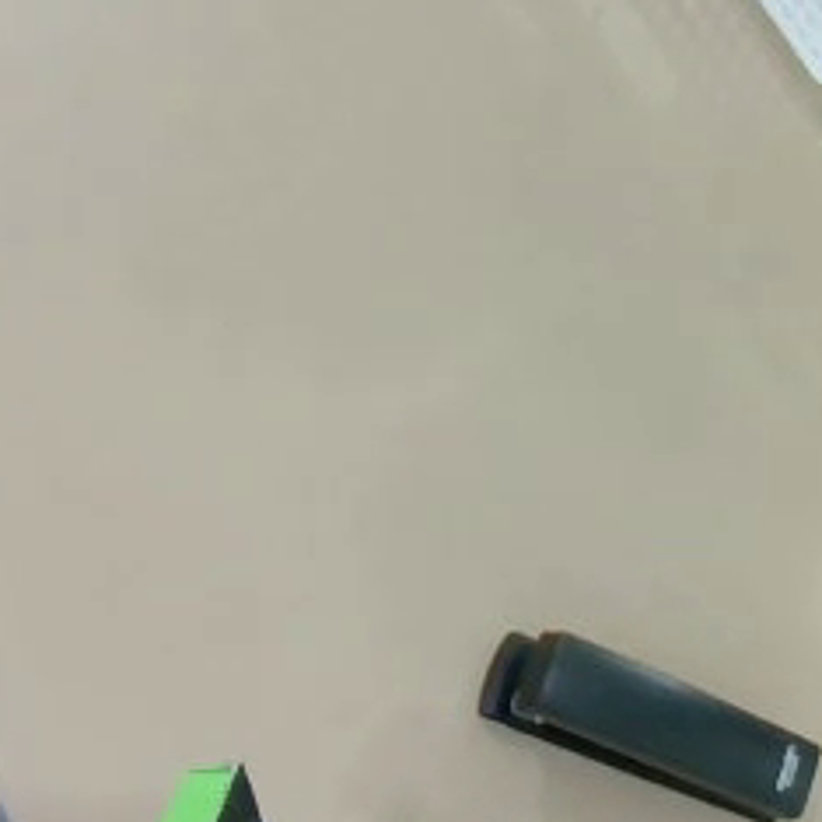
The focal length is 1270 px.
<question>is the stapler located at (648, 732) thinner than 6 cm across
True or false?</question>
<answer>true</answer>
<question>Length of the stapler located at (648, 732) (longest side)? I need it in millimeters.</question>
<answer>close to 124 mm</answer>
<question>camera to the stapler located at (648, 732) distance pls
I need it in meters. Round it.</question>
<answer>I'd estimate 0.41 m.</answer>
